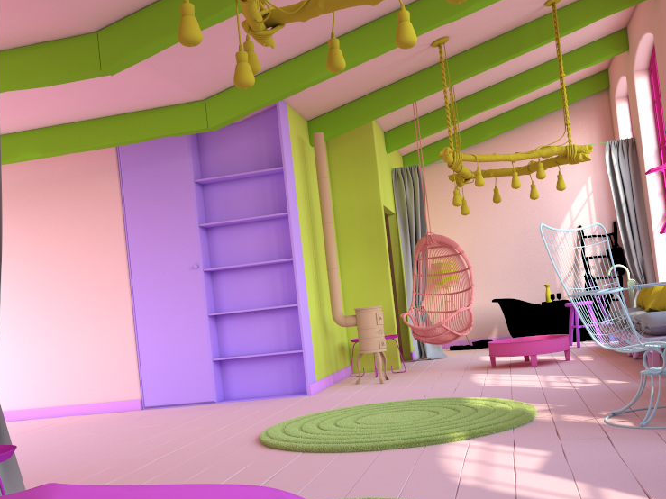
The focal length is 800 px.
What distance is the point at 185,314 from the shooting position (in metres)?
8.32

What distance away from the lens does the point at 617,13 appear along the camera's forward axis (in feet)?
32.6

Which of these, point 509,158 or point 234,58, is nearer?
point 234,58

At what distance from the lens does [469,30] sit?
846cm

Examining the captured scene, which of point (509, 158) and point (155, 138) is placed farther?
point (509, 158)

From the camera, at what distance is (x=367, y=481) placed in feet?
12.5

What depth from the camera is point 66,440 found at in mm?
6588

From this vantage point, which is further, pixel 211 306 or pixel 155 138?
pixel 211 306

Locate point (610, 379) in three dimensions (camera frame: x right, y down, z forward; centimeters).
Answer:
(235, 111, 676)

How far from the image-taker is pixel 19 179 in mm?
8837

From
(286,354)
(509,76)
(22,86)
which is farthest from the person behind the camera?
(509,76)

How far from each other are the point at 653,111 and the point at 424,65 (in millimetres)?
3492

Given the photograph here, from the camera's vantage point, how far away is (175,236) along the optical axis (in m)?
8.39

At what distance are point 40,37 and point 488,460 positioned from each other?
409 cm

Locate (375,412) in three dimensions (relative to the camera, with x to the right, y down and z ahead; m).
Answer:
(0.31, 1.20, 5.87)

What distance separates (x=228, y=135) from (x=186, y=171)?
24.1 inches

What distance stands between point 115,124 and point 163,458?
3.80 metres

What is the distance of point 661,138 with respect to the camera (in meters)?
10.4

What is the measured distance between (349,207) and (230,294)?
7.94 feet

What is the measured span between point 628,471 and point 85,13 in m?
4.28

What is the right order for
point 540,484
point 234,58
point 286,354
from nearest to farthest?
point 540,484, point 234,58, point 286,354

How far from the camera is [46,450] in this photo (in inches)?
239

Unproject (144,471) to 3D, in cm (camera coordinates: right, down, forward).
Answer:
(-113, 133, 473)
